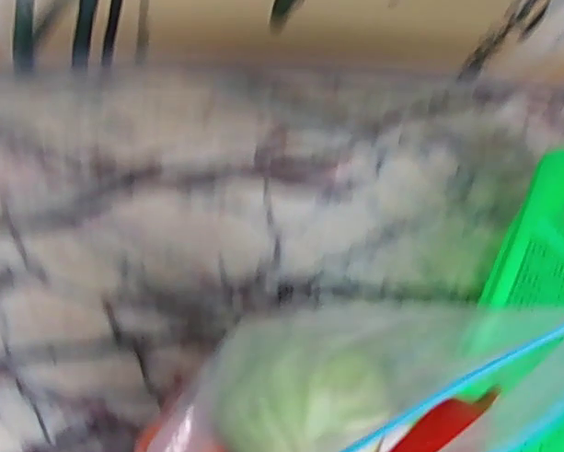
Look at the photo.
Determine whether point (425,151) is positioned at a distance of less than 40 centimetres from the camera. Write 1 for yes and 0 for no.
0
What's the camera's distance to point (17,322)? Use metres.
0.401 metres
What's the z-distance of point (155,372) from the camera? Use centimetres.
42.2 centimetres
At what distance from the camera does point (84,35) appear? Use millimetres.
507 millimetres
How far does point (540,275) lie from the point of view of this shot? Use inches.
22.7 inches
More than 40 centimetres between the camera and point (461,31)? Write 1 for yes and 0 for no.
1
